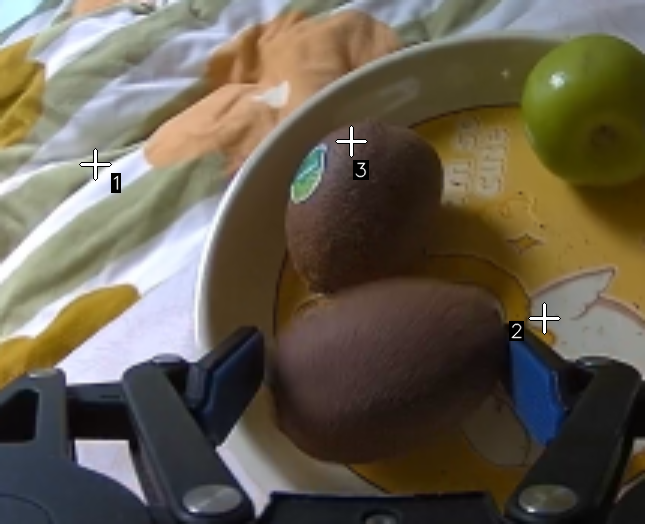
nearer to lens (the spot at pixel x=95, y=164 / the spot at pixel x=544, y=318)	spot at pixel x=544, y=318
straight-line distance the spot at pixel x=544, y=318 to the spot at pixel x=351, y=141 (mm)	87
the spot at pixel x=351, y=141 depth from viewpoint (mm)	186
